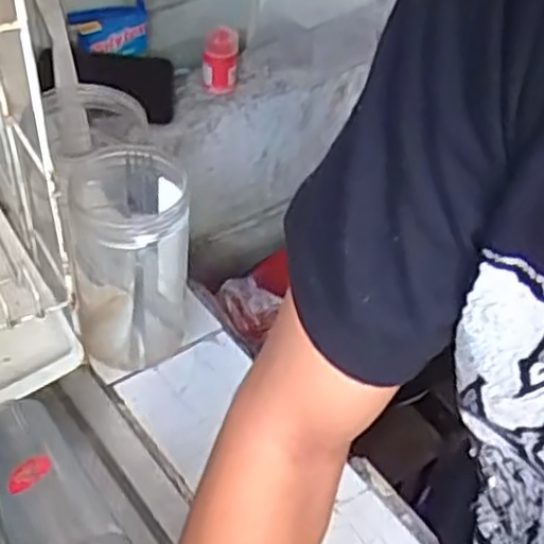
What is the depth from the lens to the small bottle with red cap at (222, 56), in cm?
94.2
